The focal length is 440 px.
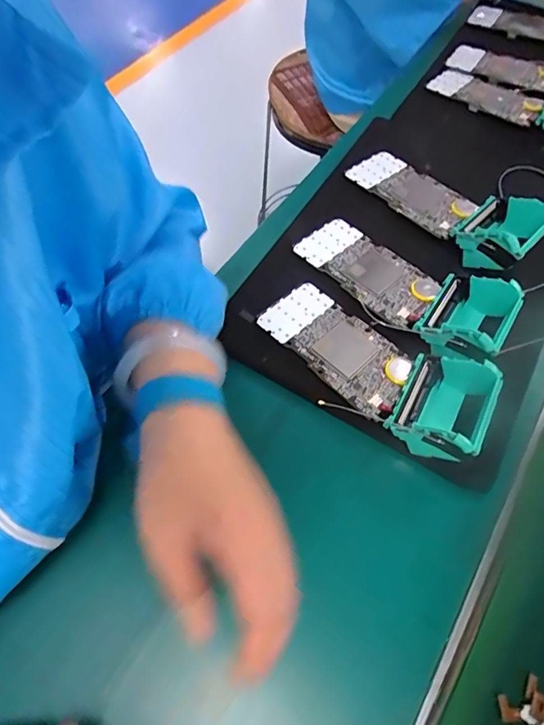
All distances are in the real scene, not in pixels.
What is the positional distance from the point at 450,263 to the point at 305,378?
0.589 ft

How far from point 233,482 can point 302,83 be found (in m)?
1.036

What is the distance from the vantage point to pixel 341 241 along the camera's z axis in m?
0.419

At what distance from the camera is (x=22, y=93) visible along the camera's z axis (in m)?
0.160

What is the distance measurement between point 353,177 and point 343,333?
19.8cm

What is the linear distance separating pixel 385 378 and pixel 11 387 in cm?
25.1

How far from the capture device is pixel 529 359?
39.9 cm

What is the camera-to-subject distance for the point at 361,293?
1.246 ft

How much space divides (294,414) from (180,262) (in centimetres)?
14.8

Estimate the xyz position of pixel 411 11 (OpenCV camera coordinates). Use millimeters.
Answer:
(192, -485, 606)

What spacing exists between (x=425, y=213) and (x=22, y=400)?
15.11 inches

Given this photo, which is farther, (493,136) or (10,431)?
(493,136)

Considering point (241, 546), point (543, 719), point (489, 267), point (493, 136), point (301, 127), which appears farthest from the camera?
point (301, 127)

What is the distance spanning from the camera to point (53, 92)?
0.160 meters

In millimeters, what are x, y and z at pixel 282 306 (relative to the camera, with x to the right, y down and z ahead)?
(9, -48, 377)

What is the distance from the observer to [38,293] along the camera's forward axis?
7.54 inches

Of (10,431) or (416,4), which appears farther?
(416,4)

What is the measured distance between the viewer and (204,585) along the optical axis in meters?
0.214

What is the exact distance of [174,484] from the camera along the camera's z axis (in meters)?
0.224

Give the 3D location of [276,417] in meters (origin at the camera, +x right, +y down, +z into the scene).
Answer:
(0.004, 0.044, 0.357)

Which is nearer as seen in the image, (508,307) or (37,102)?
(37,102)

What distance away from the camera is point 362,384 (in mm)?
338

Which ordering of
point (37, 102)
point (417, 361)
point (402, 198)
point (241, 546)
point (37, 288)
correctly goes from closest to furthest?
point (37, 102)
point (37, 288)
point (241, 546)
point (417, 361)
point (402, 198)
